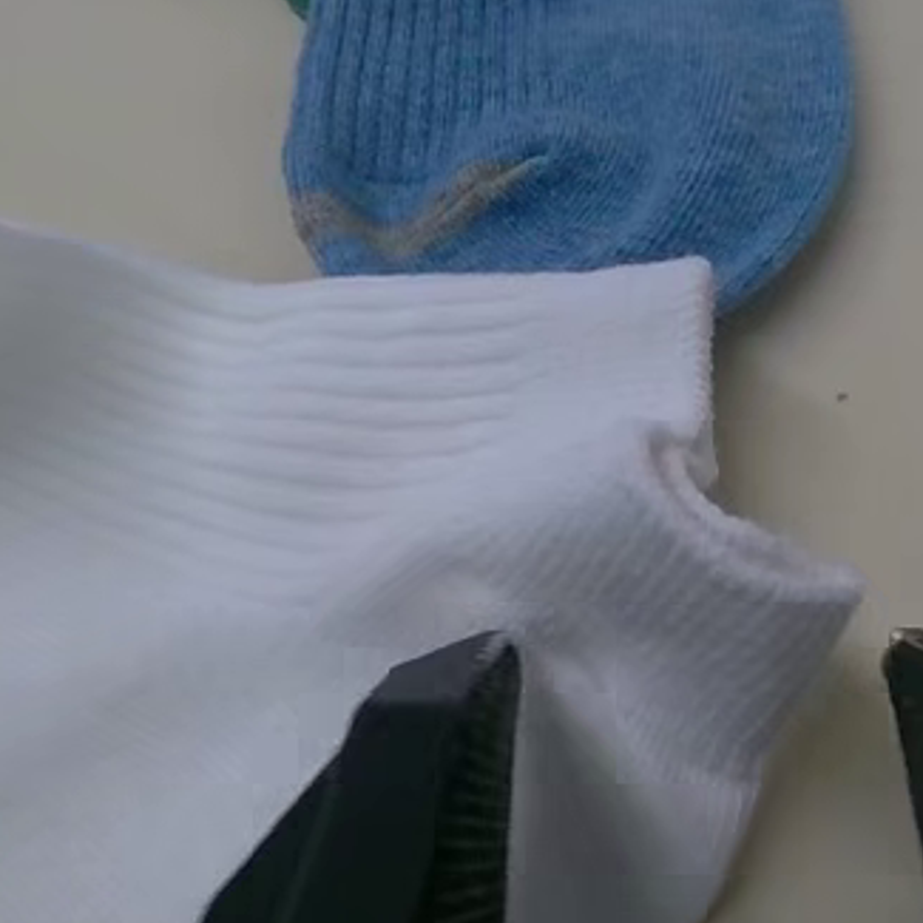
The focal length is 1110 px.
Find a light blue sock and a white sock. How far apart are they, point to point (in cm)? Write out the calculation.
Light blue sock: pixel (569, 72), depth ≈ 14.3 cm
White sock: pixel (83, 526), depth ≈ 12.5 cm
Gap in the image plane ≈ 8.0 cm
Depth gap = 14.3 - 12.5 = 1.8 cm
Straight-line distance = √(gap in the image plane² + depth gap²) = √(8.0² + 1.8²) = 8.2 cm
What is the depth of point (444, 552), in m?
0.104
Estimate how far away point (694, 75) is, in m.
0.140
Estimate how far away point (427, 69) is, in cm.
14.6
